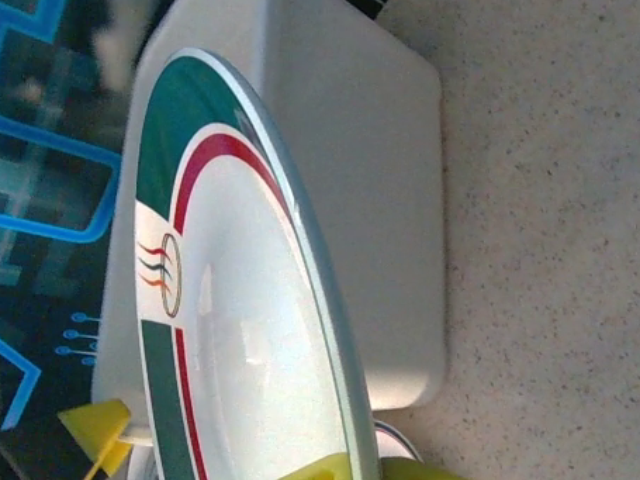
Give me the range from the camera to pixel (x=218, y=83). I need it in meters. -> 0.126
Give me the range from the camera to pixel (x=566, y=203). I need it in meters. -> 0.332
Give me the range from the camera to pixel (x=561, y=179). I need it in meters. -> 0.338
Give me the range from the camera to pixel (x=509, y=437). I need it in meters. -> 0.326
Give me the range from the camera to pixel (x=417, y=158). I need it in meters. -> 0.399
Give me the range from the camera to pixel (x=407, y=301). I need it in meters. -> 0.359
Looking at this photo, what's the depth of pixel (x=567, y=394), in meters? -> 0.301
